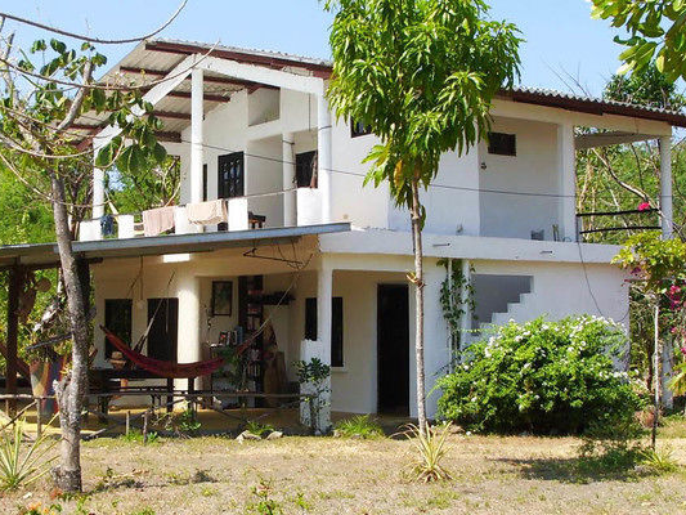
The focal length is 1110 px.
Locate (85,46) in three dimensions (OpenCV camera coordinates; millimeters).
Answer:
(-1943, -1590, 8309)

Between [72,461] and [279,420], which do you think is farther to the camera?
[279,420]

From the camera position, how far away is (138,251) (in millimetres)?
14529

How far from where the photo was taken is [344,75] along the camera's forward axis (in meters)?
11.0

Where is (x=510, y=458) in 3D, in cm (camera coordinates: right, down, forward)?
(179, 216, 1201)

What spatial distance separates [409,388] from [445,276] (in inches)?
73.1

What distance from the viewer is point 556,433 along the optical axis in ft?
47.7

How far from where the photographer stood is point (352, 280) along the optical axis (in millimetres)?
17124

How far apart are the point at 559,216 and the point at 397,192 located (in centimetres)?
714

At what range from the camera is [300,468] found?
36.4ft

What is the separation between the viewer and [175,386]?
1672cm

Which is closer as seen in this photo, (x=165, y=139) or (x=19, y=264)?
(x=19, y=264)

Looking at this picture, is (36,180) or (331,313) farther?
(36,180)

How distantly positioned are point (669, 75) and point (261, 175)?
12487 millimetres

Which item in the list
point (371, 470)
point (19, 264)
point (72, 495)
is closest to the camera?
point (72, 495)

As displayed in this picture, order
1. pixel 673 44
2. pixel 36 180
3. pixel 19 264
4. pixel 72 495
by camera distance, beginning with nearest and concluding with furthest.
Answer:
pixel 673 44 < pixel 72 495 < pixel 19 264 < pixel 36 180

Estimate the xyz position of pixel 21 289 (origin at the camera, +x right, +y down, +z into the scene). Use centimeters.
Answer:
(-435, 43, 1484)

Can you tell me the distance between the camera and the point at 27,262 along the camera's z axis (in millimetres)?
15001

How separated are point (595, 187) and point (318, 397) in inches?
637

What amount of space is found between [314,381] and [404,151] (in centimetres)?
428

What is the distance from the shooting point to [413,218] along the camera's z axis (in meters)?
11.4

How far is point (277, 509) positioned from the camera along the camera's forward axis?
27.5ft

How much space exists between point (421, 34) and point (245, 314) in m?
7.72
